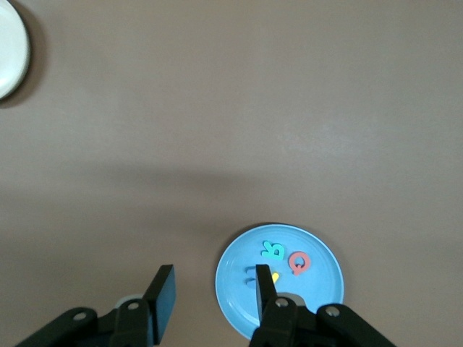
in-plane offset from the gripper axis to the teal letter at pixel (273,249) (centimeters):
right: 7.7, then down: 9.2
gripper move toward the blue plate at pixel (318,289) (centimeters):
right: 14.9, then down: 15.4, then forward: 26.1
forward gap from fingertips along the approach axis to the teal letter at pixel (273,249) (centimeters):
27.2
